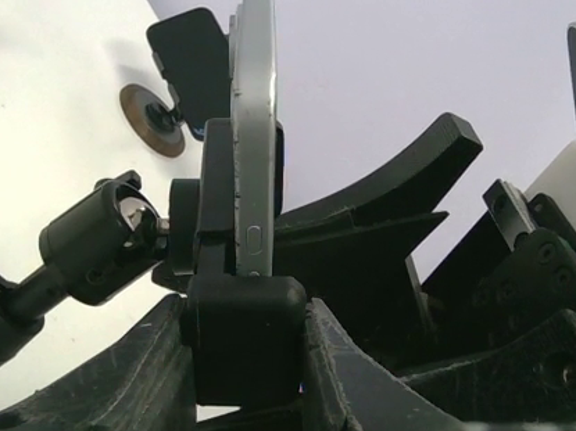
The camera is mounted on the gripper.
The spot at pixel (385, 243) and the spot at pixel (88, 38): which of them is farther from the lens?
Answer: Farther: the spot at pixel (88, 38)
Measure the straight-line distance from the spot at pixel (9, 367) to the spot at pixel (400, 216).
Answer: approx 10.1 inches
Figure out the depth difference between the spot at pixel (17, 265) and the closer spot at pixel (424, 341)
Answer: About 7.9 inches further away.
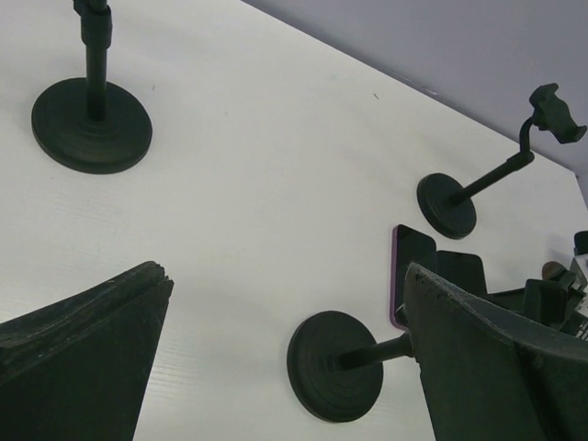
The spot at pixel (358, 262) and the spot at pixel (254, 262): which of them is farther from the lens?
Answer: Farther: the spot at pixel (358, 262)
Measure the straight-line distance from the spot at pixel (134, 212) to the spot at pixel (574, 159).
Answer: approx 37.3 inches
Figure out the depth difference between the spot at pixel (574, 159) and the closer spot at pixel (86, 310)
Answer: About 31.4 inches further away.
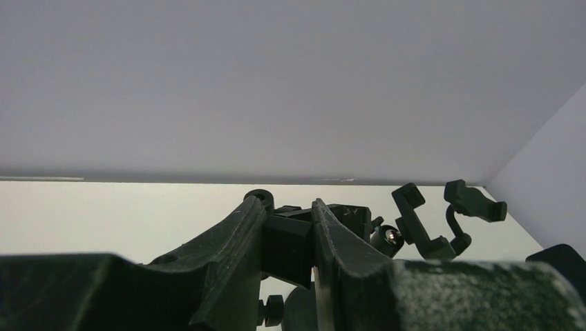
The spot at pixel (376, 116) and the spot at pixel (12, 103): which of them is farther from the lens?
Answer: Farther: the spot at pixel (376, 116)
Measure the straight-line distance from the spot at pixel (12, 103) to the spot at pixel (88, 61).
Answer: approx 4.6 inches
Figure out the depth difference between the spot at pixel (88, 61) and the closer spot at pixel (193, 252)
Answer: About 11.6 inches further away.
